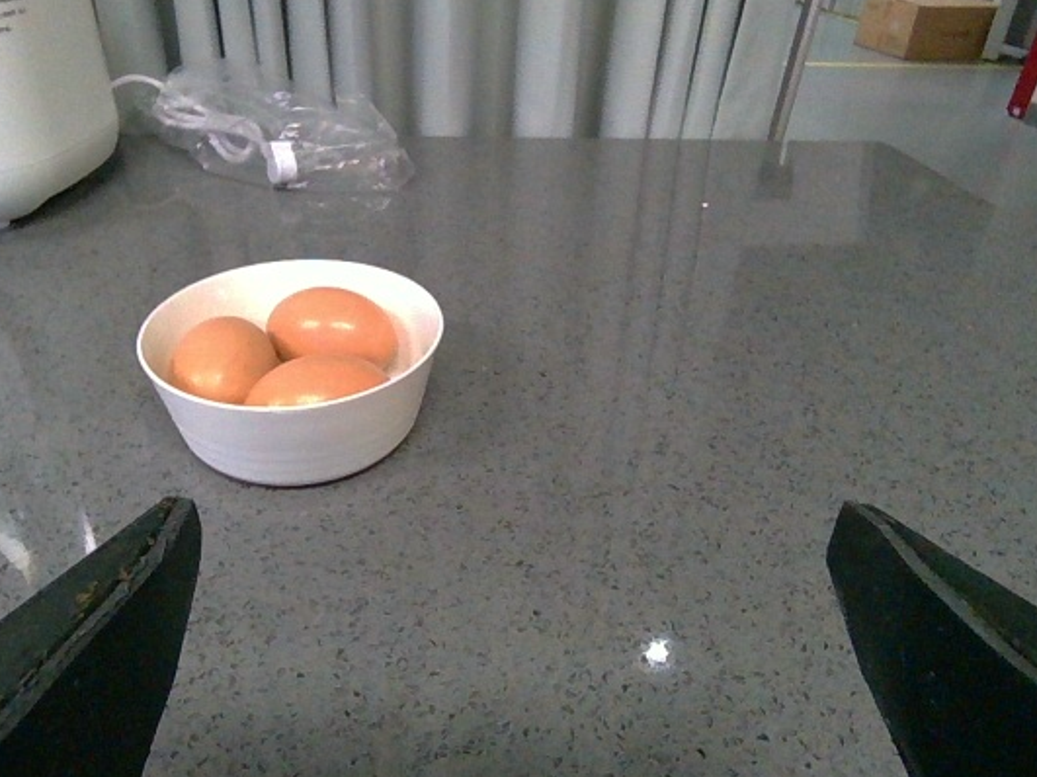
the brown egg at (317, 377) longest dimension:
1.9 inches
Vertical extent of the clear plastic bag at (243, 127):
2.2 inches
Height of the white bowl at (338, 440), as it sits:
1.8 inches
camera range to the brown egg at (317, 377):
11.2 inches
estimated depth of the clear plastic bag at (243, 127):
25.0 inches
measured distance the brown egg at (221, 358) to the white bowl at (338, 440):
2.4 inches
